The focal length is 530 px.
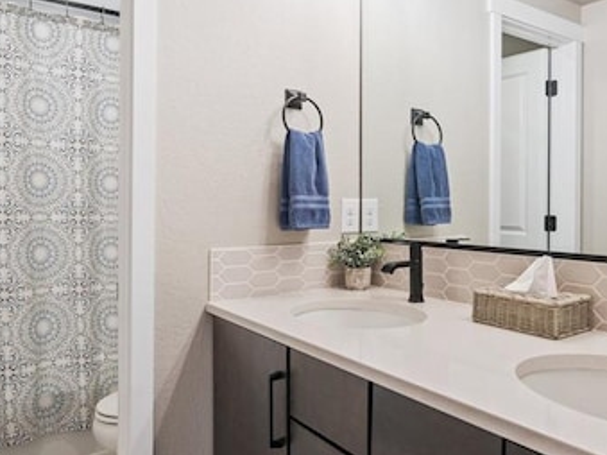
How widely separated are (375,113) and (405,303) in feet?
2.42

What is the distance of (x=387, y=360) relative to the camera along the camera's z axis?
102 centimetres

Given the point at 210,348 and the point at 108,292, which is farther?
the point at 108,292

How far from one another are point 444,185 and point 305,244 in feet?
1.72

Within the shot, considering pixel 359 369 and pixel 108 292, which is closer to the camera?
pixel 359 369

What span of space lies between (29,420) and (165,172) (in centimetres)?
158

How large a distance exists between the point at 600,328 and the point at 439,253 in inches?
22.6

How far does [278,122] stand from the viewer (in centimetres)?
179

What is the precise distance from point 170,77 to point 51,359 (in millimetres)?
1593

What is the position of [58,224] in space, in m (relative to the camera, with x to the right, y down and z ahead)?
(-1.09, -0.02, 2.56)

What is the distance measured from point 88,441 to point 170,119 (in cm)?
183

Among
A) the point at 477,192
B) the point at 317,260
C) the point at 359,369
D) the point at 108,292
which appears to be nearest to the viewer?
the point at 359,369

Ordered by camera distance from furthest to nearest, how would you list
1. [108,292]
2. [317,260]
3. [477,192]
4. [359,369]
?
[108,292] > [317,260] > [477,192] > [359,369]

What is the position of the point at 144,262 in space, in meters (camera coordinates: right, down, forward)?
(-0.44, 0.10, 1.58)

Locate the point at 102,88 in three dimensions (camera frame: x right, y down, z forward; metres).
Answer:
(-0.93, -0.66, 2.64)

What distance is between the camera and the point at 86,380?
2658 mm

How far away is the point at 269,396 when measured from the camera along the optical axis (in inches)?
53.7

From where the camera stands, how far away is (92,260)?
8.67 feet

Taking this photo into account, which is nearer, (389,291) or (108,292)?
(389,291)

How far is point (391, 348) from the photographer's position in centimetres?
111

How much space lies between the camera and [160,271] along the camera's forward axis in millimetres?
1622

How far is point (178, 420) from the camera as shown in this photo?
1673 mm

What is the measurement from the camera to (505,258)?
4.67ft
